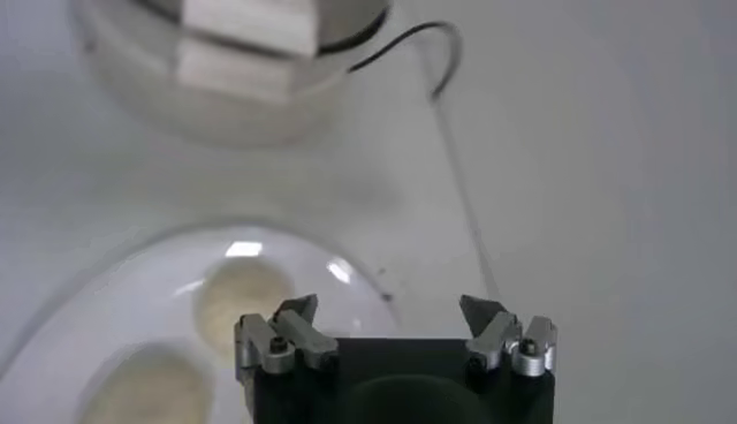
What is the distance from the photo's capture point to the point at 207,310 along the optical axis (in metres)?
0.312

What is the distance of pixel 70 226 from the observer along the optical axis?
30.2cm

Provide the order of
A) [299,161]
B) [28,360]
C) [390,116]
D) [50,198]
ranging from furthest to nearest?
1. [390,116]
2. [299,161]
3. [50,198]
4. [28,360]

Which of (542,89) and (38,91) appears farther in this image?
(542,89)

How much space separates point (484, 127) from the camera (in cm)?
50.3

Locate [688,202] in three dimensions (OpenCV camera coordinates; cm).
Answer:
(49.9, -1.8, 59.1)

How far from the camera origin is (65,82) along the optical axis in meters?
0.336

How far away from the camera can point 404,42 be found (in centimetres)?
50.1

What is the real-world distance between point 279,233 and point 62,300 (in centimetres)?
17.0

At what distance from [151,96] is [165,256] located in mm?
163

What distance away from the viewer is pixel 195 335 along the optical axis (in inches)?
11.94

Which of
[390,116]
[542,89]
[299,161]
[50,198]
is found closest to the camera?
[50,198]

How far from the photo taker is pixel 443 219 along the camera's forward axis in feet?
1.418

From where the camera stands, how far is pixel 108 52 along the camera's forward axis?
0.359 meters

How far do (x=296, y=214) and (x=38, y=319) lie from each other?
210 millimetres

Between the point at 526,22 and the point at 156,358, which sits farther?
the point at 526,22

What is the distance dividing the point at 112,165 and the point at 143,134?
39 millimetres

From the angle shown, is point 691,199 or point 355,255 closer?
point 355,255

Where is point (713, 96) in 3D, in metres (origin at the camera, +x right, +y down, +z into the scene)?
(0.604, -0.208, 0.664)

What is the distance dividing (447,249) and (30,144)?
1.298 ft

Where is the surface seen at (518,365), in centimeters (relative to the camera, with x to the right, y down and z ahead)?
(5.7, 6.0, 14.8)

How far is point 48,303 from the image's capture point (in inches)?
11.08

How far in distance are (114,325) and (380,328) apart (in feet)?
0.714
